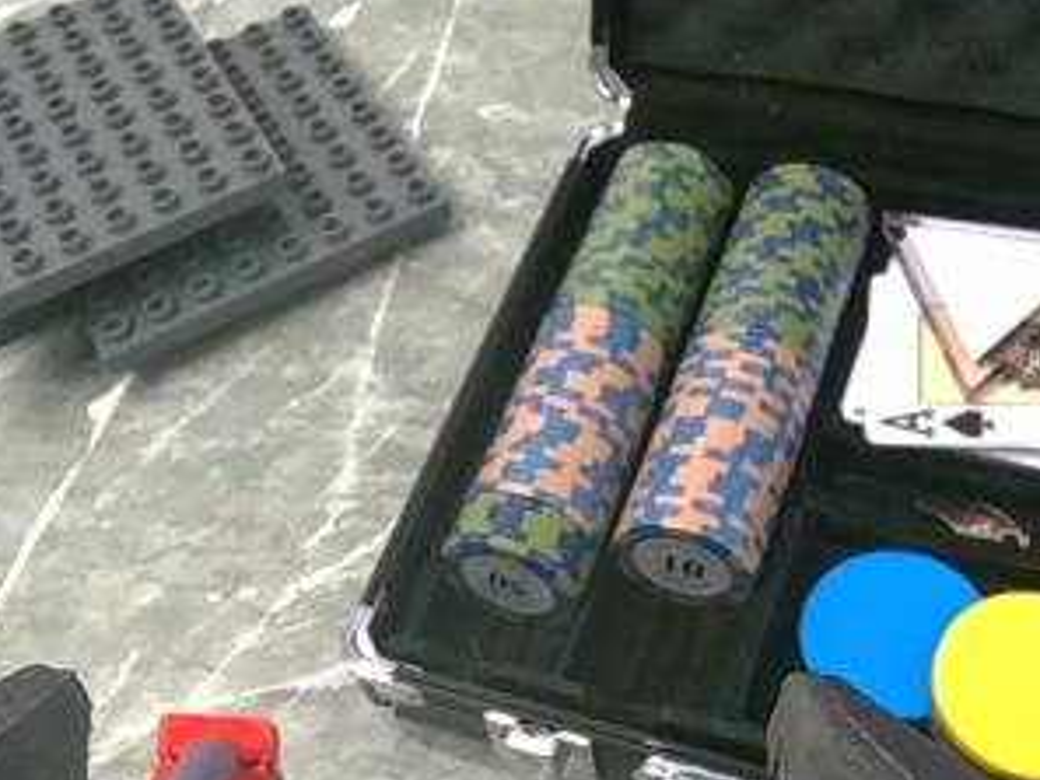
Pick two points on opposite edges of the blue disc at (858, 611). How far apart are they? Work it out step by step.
True span: about 3.5 cm
Edges: (811, 591), (936, 645)
Span in the image = sqrt((936 - 811)^2 + (645 - 591)^2) = 136 px
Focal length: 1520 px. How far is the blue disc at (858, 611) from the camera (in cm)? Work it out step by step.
Depth = focal length * true span / span in the image = 1520 * 3.5 / 136 = 39.1 cm
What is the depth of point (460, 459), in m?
0.435
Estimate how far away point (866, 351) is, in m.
0.438
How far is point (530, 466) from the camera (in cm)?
40.9
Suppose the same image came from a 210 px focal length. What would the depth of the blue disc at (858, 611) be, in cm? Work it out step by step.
Depth = focal length * true span / span in the image = 210 * 3.5 / 136 = 5.4 cm
